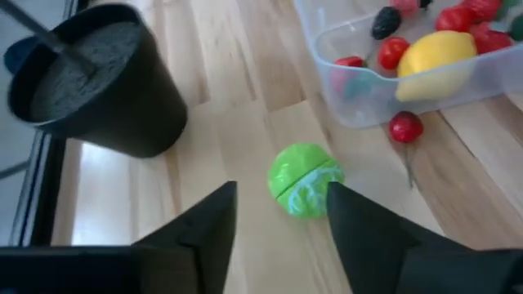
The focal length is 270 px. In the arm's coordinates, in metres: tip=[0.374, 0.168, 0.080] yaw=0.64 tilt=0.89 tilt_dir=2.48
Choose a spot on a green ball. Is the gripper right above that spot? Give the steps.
Green ball: at (304, 180)
Spot straight below the gripper: (317, 233)
Gap right in the image ≈ 0.000 m
Gap up in the image ≈ 0.026 m
Image right, in the arm's axes = (cos(yaw), sin(yaw)) = (cos(0.64), sin(0.64)) = (0.802, 0.597)
Image up, in the arm's axes = (-sin(yaw), cos(yaw)) = (-0.597, 0.802)
Move = gap right · image right + gap up · image up = 0.000 · (0.802, 0.597) + 0.026 · (-0.597, 0.802) = (-0.016, 0.021) m
New position = tip + move = (0.374, 0.168) + (-0.016, 0.021) = (0.358, 0.189) m
Distance to move = √((-0.016)² + 0.021²) = 0.026 m
Lined up (within 0.02 m)? 0.026 ≥ 0.02, so no
